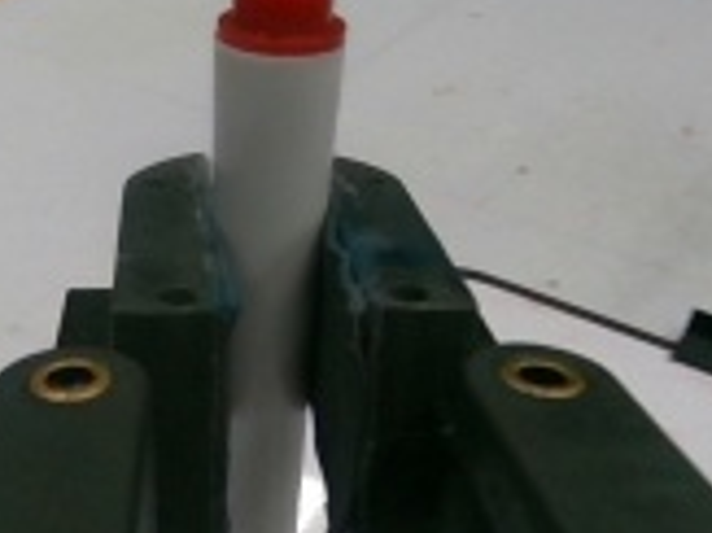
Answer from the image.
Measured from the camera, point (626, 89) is 36.3 centimetres away.
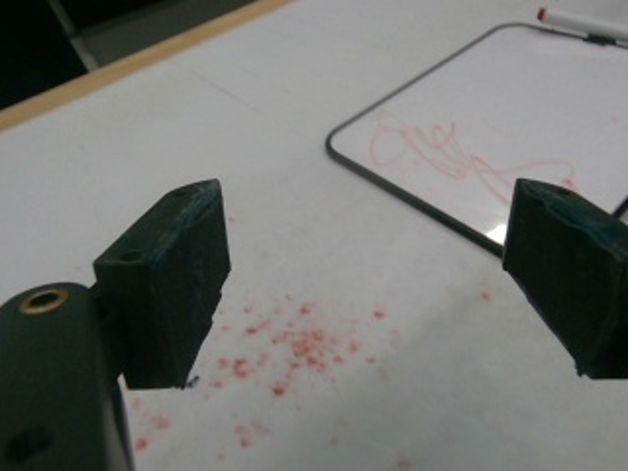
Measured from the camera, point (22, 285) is 23.1 centimetres away.
